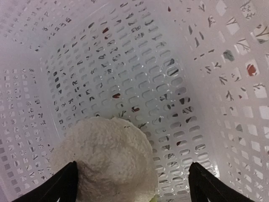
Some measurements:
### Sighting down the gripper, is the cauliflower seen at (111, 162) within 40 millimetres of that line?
yes

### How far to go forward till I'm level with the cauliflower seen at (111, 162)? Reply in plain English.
The approach depth from the fingertips to the cauliflower seen at (111, 162) is about 0.006 metres.

